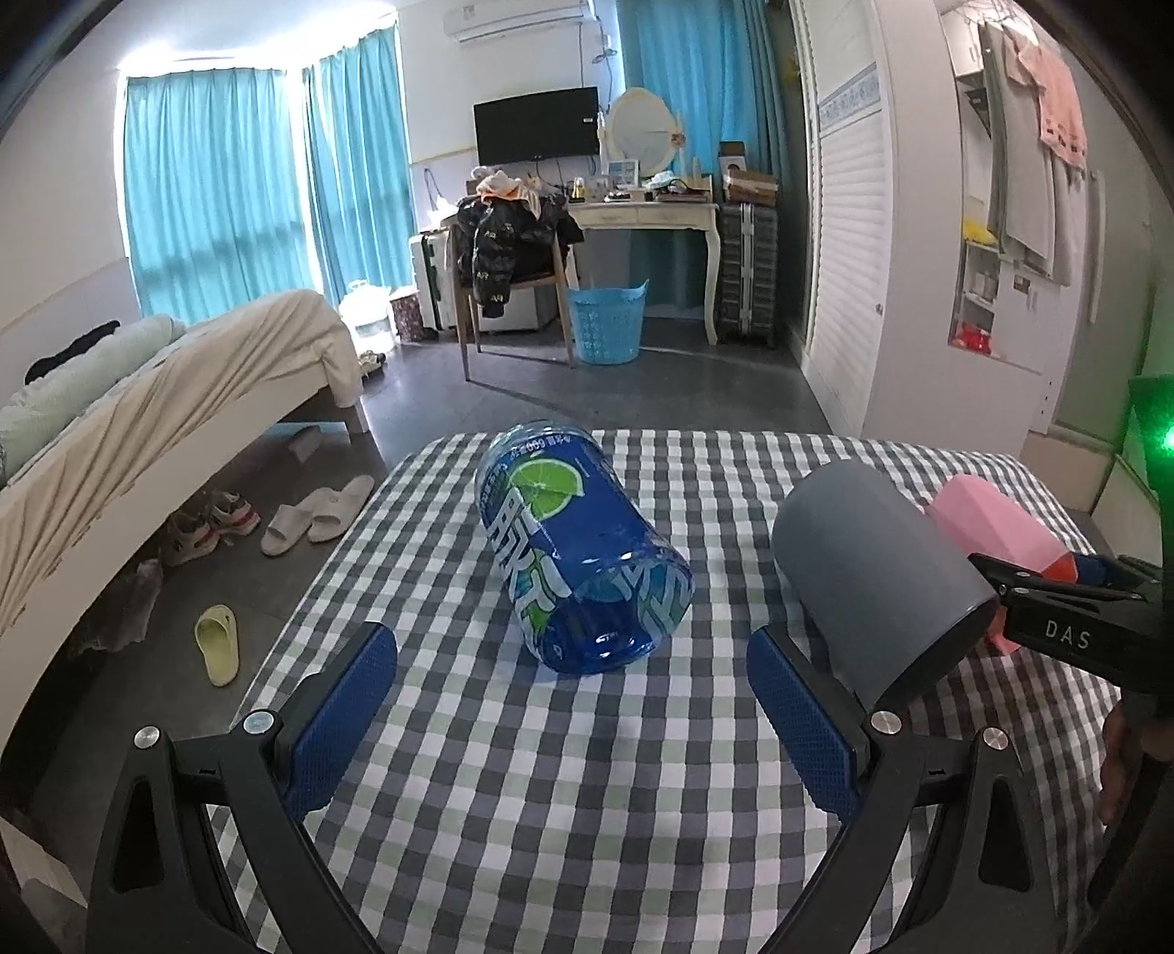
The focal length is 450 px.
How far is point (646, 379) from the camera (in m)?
1.764
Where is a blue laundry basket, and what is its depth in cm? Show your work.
Location: (606, 323)
Edge pixels: (572, 329), (643, 322)
Apparent size = sqrt((643 - 572)^2 + (329 - 322)^2) = 71 px
Physical size: about 30.6 cm
Distance from the camera = focal length * physical size / apparent size = 450 * 30.6 / 71 = 193.9 cm
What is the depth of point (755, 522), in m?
0.252
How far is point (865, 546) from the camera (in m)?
0.147
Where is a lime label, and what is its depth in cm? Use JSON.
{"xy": [580, 558], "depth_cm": 15.4}
